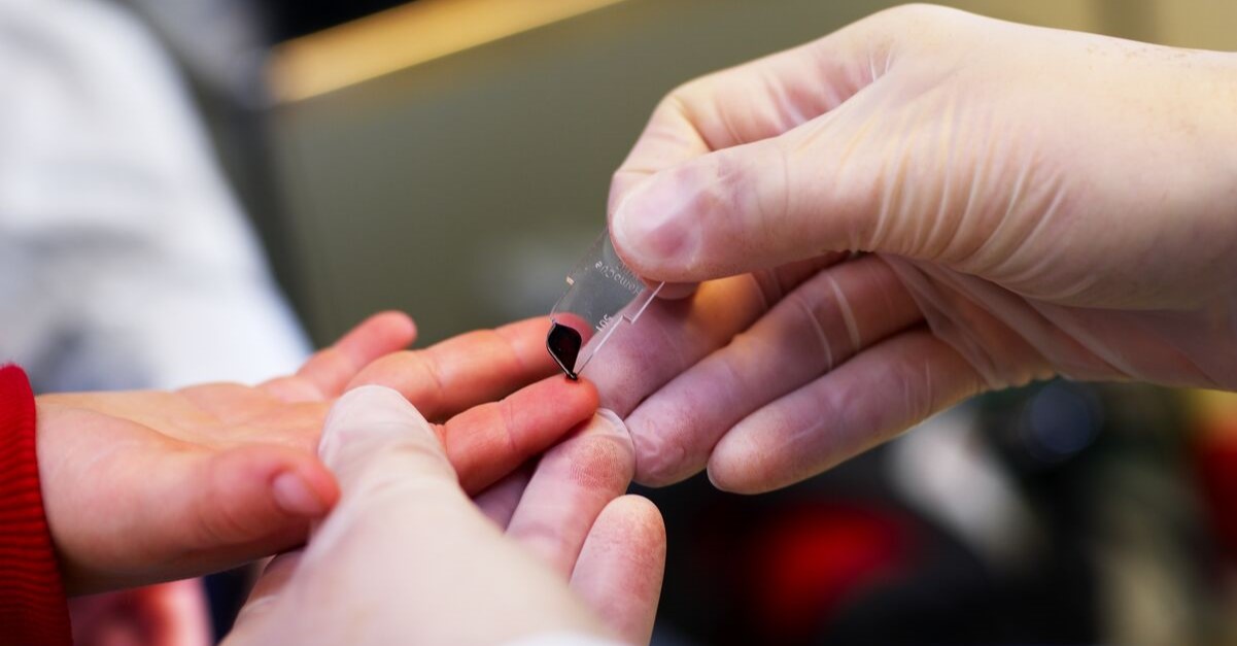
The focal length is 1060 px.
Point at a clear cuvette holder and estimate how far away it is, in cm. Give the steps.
Position in the image: (595, 306)
Edges: (560, 367), (621, 260)
Apparent size = sqrt((621 - 560)**2 + (367 - 260)**2) = 123 px
Actual size ~ 2.4 cm
Distance = focal length * actual size / apparent size = 1060 * 2.4 / 123 = 20.7 cm
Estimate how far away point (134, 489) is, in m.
0.174
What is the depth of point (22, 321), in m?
0.291
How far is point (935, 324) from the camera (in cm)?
22.7
